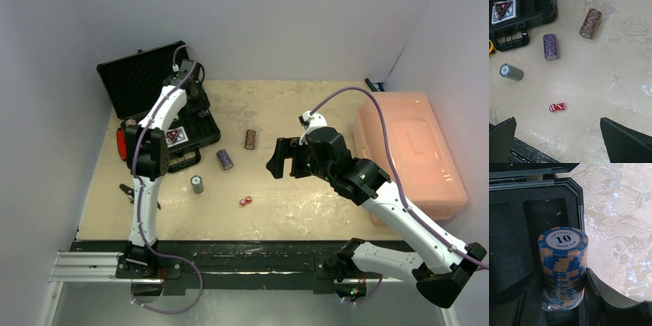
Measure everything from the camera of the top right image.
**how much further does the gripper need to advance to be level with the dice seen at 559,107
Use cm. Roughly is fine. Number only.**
17

